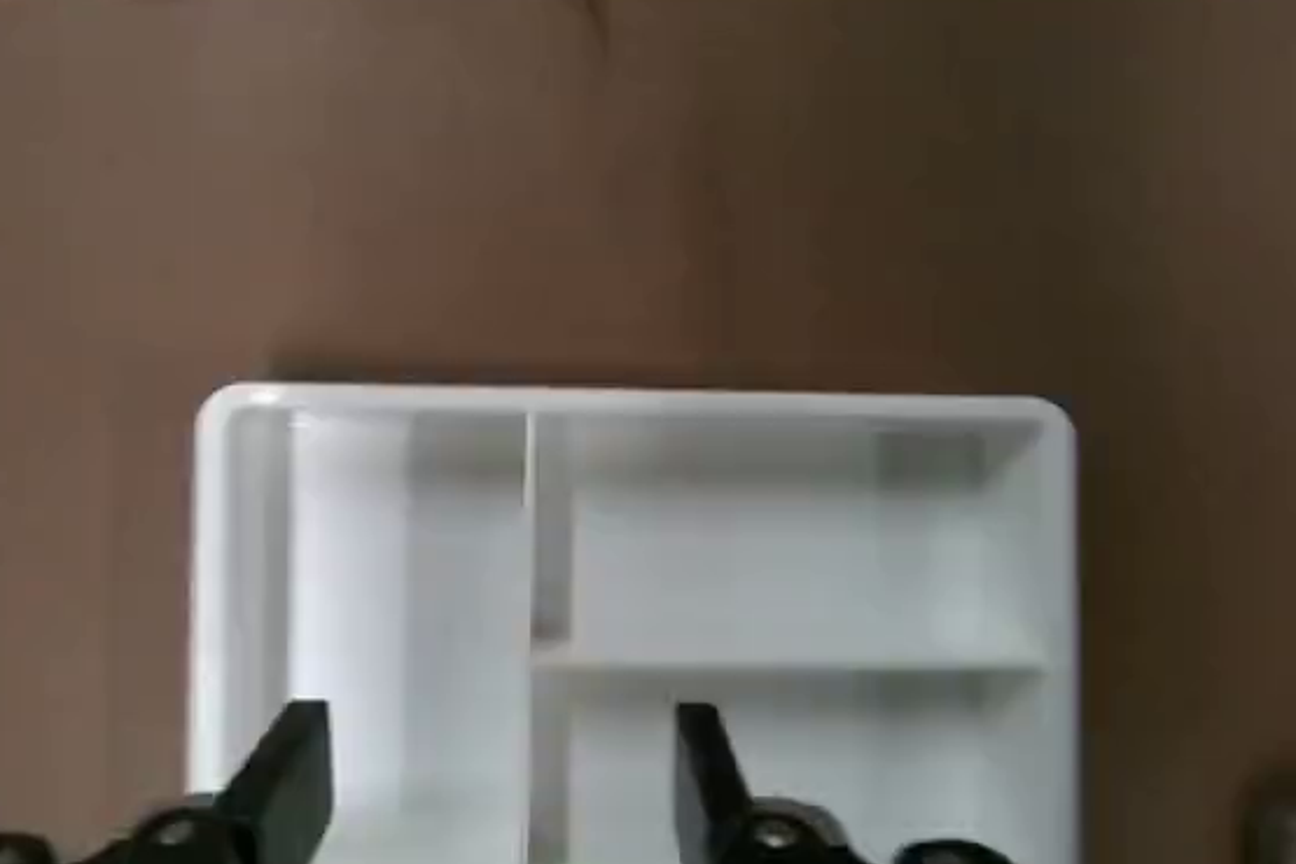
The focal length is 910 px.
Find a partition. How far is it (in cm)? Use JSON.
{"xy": [643, 652], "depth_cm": 27.2}
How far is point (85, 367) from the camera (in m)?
0.271
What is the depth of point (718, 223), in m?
0.278
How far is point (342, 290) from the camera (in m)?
0.274
